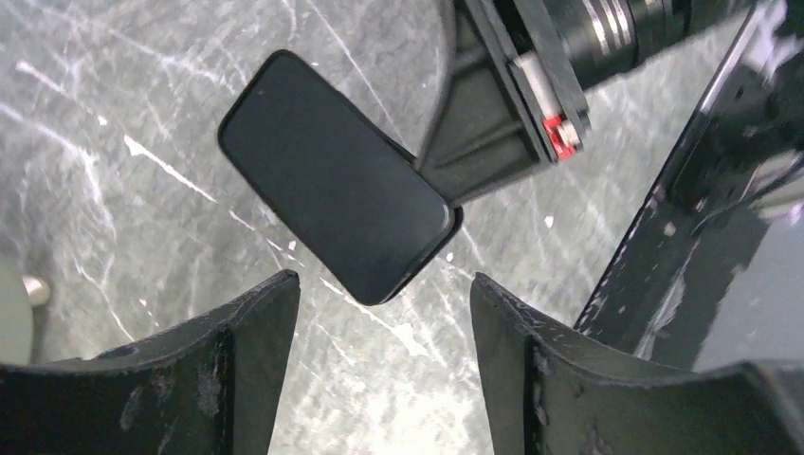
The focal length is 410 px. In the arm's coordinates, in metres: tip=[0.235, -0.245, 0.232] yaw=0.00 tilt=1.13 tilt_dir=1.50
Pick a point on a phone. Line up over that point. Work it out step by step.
Phone: pixel (322, 165)
Spot straight below the gripper: (371, 293)
Offset right in the picture ≈ -0.029 m
Offset up in the picture ≈ 0.069 m
Picture right, in the arm's axes = (cos(yaw), sin(yaw)) = (cos(0.00), sin(0.00)) = (1.000, 0.000)
Picture up, in the arm's axes = (-sin(yaw), cos(yaw)) = (0.000, 1.000)
Move = offset right × picture right + offset up × picture up = -0.029 × (1.000, 0.000) + 0.069 × (0.000, 1.000) = (-0.029, 0.069) m
Goal = tip + move = (0.235, -0.245) + (-0.029, 0.069) = (0.206, -0.176) m
Length of the move = √((-0.029)² + 0.069²) = 0.075 m
Lined up already (within 0.02 m)? 0.075 ≥ 0.02, so no
